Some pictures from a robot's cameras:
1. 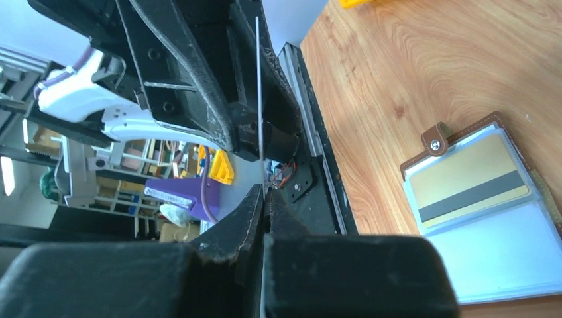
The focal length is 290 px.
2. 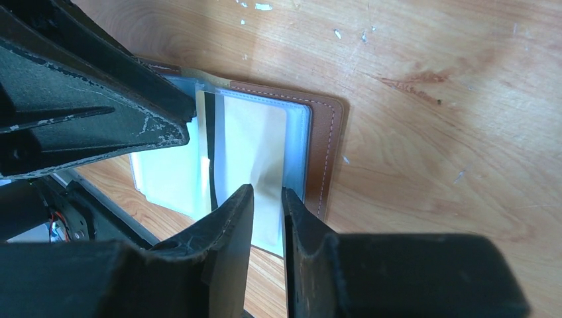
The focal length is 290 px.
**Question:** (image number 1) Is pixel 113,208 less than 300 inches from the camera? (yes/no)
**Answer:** Yes.

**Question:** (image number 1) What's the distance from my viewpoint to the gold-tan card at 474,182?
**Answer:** Roughly 9.1 inches.

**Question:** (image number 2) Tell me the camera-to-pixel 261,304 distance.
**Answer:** Around 8.3 inches.

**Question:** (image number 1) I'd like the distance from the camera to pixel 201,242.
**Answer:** About 2.9 inches from the camera.

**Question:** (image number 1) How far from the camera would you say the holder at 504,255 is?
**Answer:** Around 7.6 inches.

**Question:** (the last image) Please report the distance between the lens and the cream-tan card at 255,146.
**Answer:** Roughly 5.8 inches from the viewpoint.

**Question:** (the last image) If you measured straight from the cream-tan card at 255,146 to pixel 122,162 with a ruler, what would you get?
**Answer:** I get 6.3 inches.

